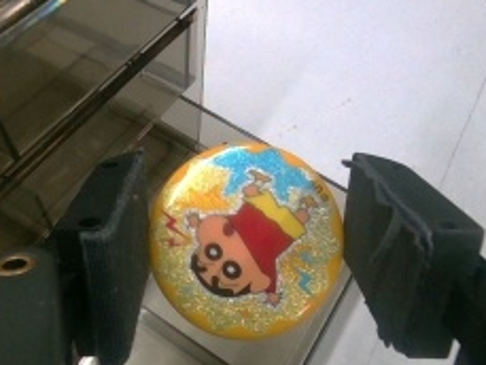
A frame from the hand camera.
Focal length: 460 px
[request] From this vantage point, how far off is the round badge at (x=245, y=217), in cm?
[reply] The range from the camera to the round badge at (x=245, y=217) is 9.3 centimetres.
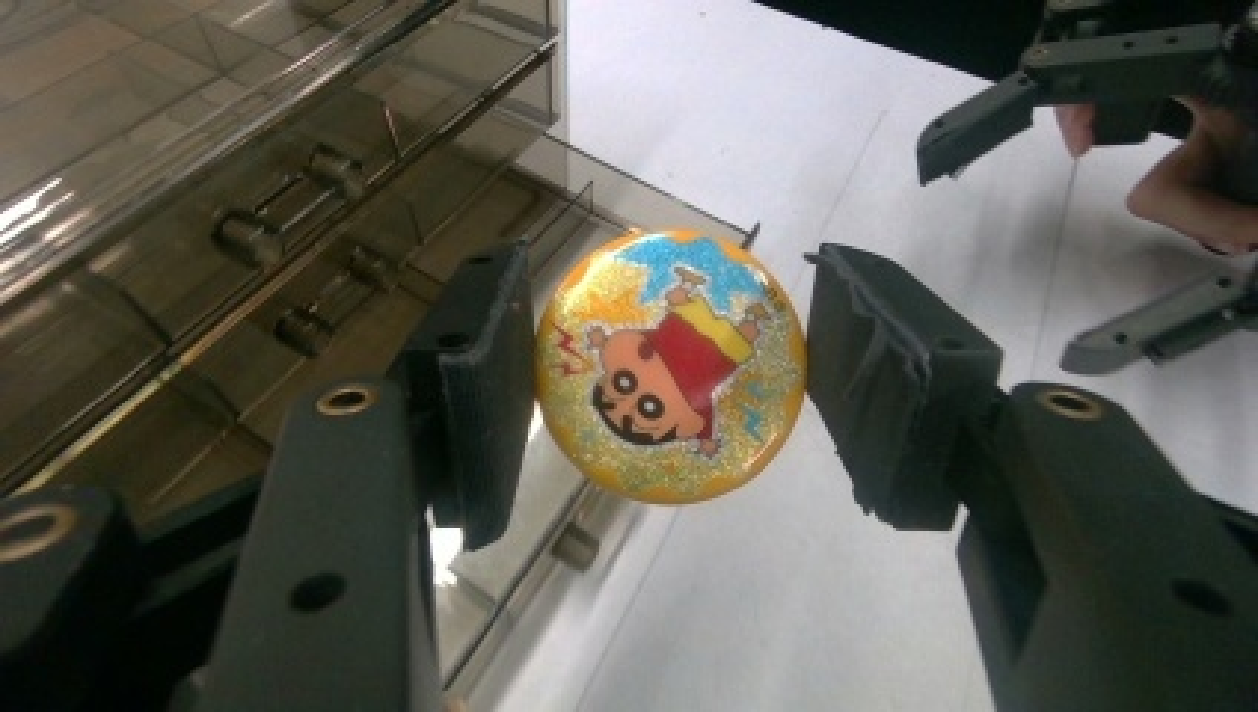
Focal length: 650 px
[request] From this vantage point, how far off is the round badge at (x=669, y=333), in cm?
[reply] The range from the camera to the round badge at (x=669, y=333) is 9.3 centimetres.
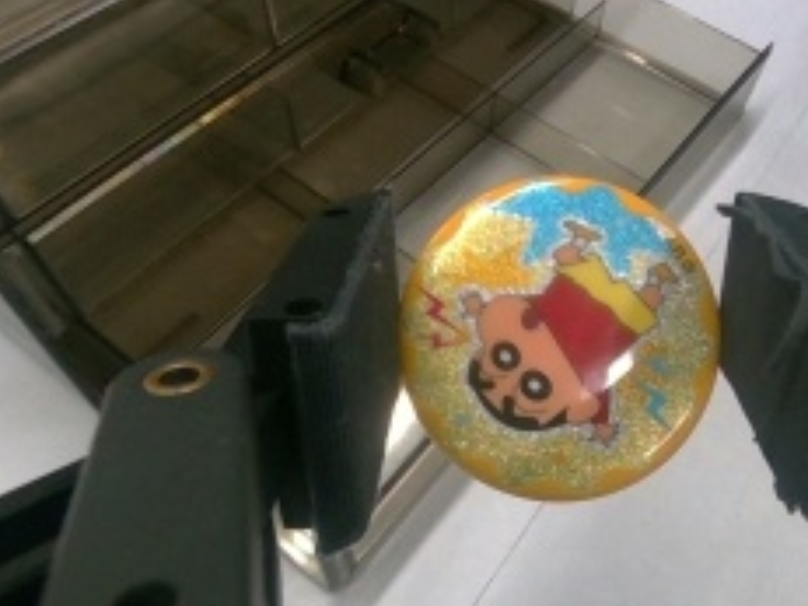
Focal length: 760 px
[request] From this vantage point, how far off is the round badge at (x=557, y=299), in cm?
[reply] The range from the camera to the round badge at (x=557, y=299) is 9.3 centimetres.
